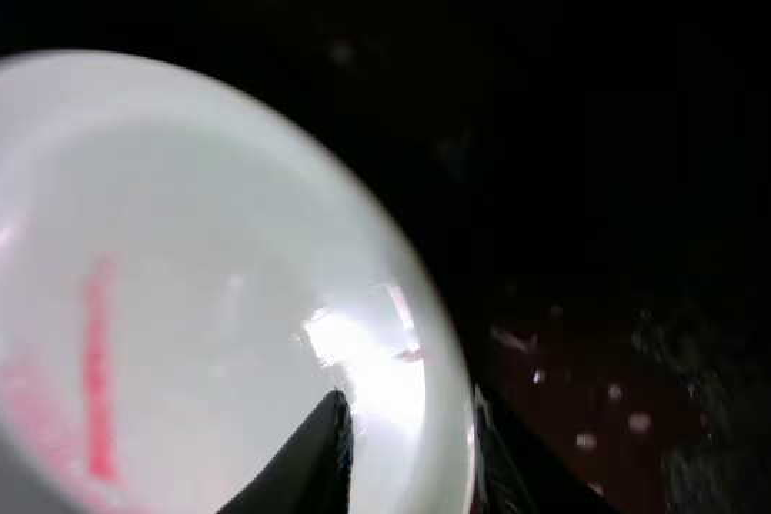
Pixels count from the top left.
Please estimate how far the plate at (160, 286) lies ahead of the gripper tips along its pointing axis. roughly 4.9 cm
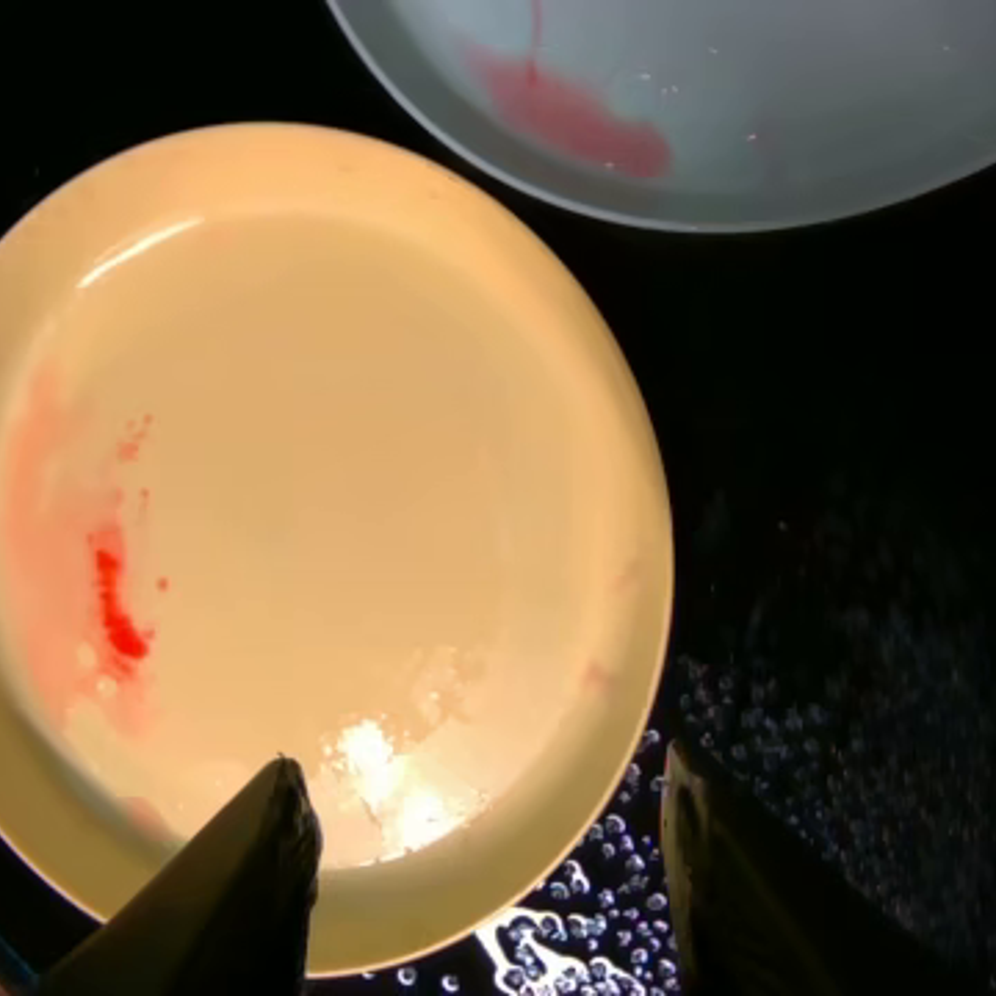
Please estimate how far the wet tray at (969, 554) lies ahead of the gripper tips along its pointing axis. roughly 8.3 cm
